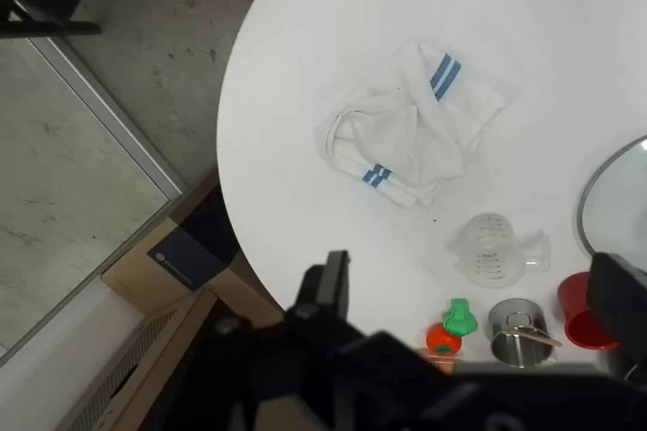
[request] What does the towel measure across, in mm? Answer in a sentence.
[reply] The towel measures 212 millimeters across.
[request] Give me the range from the camera to the towel. (Unit: mm) Answer in a sentence.
[reply] Along the camera's viewing axis, the towel is 585 millimeters out.
